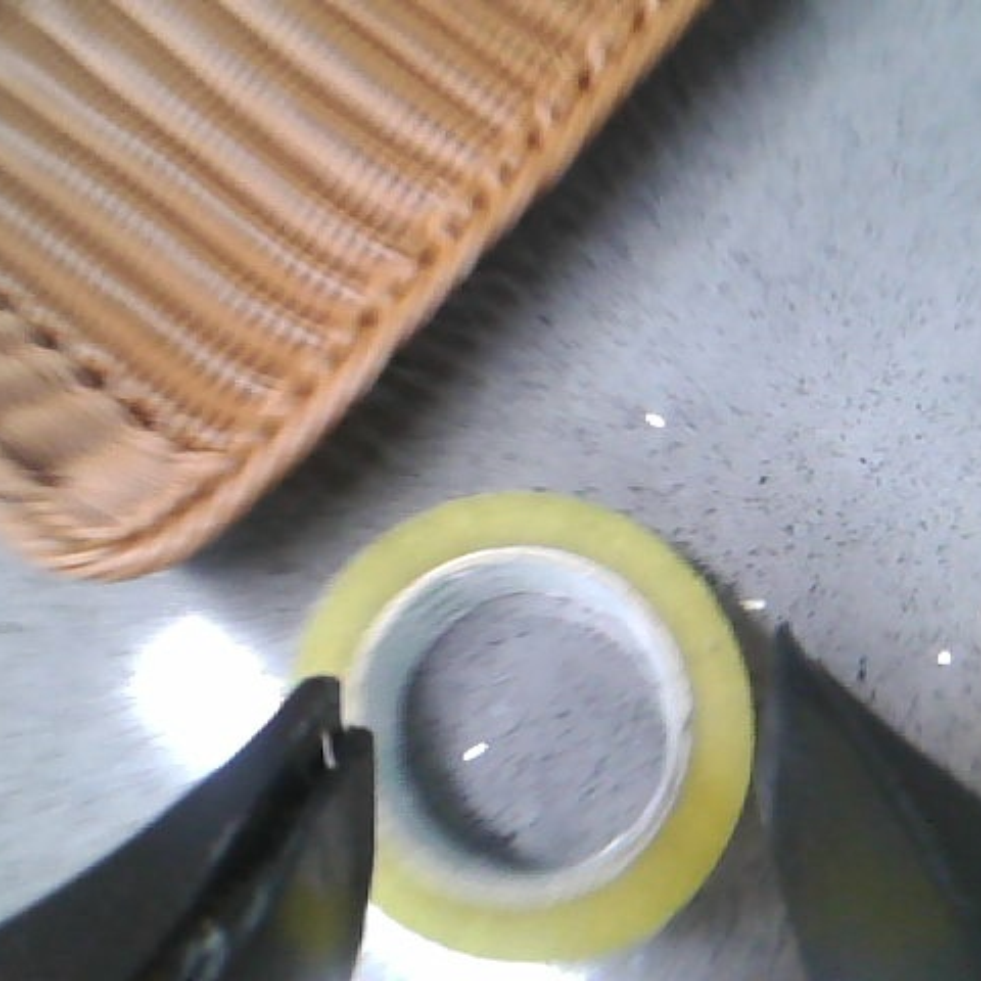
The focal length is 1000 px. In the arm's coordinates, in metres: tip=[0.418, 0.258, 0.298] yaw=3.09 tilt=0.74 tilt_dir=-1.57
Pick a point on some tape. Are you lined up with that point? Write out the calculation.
Tape: at (583, 914)
Spot straight below the gripper: (595, 815)
Offset right in the picture: about -0.003 m
Offset up in the picture: about -0.022 m
Picture right, in the arm's axes = (cos(yaw), sin(yaw)) = (cos(3.09), sin(3.09)) = (-0.999, 0.052)
Picture up, in the arm's axes = (-sin(yaw), cos(yaw)) = (-0.052, -0.999)
Move = offset right * picture right + offset up * picture up = -0.003 * (-0.999, 0.052) + (-0.022) * (-0.052, -0.999) = (0.004, 0.022) m
New position = tip + move = (0.418, 0.258) + (0.004, 0.022) = (0.422, 0.280) m
Distance to move = sqrt(0.004^2 + 0.022^2) = 0.022 m
Lined up (within 0.02 m)? 0.022 >= 0.02, so no
